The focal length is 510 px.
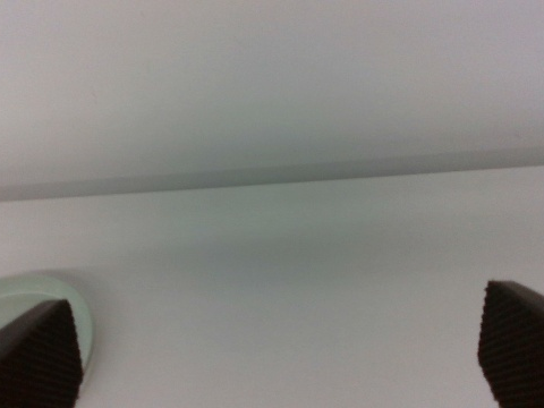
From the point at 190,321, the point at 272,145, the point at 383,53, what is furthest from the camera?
the point at 272,145

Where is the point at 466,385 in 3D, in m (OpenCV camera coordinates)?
(0.161, 0.151, 0.431)

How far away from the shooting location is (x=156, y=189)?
2.322ft

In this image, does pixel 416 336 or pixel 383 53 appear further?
pixel 383 53

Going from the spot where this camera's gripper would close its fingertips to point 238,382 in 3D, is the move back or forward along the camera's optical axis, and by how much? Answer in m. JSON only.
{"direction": "forward", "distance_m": 0.327}

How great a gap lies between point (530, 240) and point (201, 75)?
1.308ft

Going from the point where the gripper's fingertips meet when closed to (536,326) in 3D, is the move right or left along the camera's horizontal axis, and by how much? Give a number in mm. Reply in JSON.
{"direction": "right", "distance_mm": 50}

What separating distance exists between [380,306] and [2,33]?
497mm

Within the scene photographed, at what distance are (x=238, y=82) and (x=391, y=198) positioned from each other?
22.4cm

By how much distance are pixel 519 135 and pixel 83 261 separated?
1.794 ft

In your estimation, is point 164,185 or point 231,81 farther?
point 164,185

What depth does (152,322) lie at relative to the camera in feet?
1.635

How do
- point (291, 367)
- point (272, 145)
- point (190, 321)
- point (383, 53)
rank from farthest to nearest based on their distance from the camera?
point (272, 145), point (383, 53), point (190, 321), point (291, 367)

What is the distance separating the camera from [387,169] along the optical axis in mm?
687

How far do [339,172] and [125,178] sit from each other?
29.0 centimetres

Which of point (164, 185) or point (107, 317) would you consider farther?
point (164, 185)

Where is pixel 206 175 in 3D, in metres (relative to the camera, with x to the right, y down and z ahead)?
(-0.088, -0.039, 0.690)

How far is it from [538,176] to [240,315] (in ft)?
1.251

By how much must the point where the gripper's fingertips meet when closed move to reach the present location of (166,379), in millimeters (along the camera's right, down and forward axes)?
(-98, 124, 336)

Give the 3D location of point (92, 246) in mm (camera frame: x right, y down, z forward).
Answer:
(-205, 48, 578)

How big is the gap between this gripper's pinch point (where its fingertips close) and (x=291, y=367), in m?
0.352

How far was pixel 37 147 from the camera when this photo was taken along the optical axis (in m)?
0.656

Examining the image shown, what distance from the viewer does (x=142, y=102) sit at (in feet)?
2.023

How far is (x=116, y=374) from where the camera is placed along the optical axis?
46.1 cm

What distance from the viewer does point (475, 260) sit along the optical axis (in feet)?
1.713

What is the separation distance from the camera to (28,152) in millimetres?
662

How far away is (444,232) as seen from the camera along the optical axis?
0.552 meters
